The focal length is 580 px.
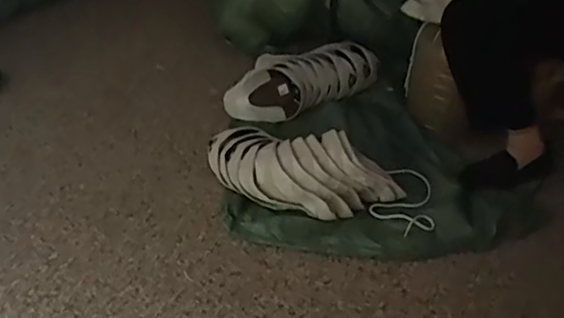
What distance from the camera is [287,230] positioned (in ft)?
4.083

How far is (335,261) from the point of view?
1.189 meters

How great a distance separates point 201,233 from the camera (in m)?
1.265

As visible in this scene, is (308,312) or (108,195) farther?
(108,195)

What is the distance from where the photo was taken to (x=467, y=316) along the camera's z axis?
43.61 inches

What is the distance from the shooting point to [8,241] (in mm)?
1241

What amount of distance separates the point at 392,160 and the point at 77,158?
0.814 meters

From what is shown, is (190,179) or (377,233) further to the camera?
(190,179)

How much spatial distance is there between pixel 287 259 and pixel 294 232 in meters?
0.074

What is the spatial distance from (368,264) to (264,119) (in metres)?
0.611

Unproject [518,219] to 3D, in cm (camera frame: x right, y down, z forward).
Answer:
(51.9, 13.3, 126.5)

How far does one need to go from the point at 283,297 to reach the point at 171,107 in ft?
2.627

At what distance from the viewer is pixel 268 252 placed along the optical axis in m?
1.210

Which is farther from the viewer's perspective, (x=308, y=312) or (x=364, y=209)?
(x=364, y=209)

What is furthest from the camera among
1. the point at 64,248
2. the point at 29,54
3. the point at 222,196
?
the point at 29,54

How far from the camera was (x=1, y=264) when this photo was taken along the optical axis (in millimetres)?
1181

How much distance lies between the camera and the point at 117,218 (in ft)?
4.273

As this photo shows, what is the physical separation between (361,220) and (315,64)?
55.8 cm

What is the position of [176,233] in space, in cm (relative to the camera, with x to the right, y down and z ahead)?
(-23.1, 16.3, 125.7)

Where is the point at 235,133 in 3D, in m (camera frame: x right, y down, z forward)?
(-0.113, -0.062, 1.388)

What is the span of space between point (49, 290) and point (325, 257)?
0.551 metres

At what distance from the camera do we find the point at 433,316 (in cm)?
107.4

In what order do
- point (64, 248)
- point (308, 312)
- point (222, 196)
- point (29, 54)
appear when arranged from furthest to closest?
point (29, 54) → point (222, 196) → point (64, 248) → point (308, 312)
